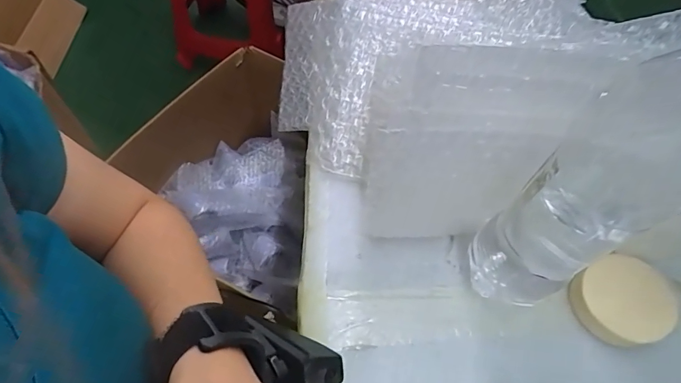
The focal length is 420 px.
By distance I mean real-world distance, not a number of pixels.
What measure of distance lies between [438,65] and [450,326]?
0.186m

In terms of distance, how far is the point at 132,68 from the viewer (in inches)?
72.99

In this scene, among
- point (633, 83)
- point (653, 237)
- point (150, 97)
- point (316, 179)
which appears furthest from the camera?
point (150, 97)

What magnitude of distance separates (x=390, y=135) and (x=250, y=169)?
0.690 m

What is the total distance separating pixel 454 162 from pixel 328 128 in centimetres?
13.7

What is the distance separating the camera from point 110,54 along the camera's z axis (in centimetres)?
185.4

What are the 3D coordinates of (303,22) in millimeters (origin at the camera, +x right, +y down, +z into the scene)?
(-35, -160, 400)

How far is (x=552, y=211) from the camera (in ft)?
0.770

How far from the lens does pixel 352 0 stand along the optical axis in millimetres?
366

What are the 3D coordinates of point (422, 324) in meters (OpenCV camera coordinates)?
(0.060, 0.097, 0.305)

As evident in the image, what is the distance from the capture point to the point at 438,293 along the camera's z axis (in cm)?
31.8

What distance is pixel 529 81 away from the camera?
0.222 meters

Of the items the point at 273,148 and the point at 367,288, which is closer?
the point at 367,288

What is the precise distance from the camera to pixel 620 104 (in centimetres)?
21.5

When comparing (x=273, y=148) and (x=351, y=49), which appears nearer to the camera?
(x=351, y=49)

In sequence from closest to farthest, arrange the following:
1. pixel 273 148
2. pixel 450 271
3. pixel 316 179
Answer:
pixel 450 271 → pixel 316 179 → pixel 273 148

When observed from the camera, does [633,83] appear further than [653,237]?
No

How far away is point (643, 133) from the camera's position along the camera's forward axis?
0.222 metres

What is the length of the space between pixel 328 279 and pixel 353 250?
3.0 centimetres

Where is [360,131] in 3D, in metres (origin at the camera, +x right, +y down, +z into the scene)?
(0.017, -0.049, 0.349)

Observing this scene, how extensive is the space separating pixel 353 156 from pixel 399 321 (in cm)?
13.7

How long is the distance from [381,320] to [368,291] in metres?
0.023

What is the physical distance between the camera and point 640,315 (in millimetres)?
295
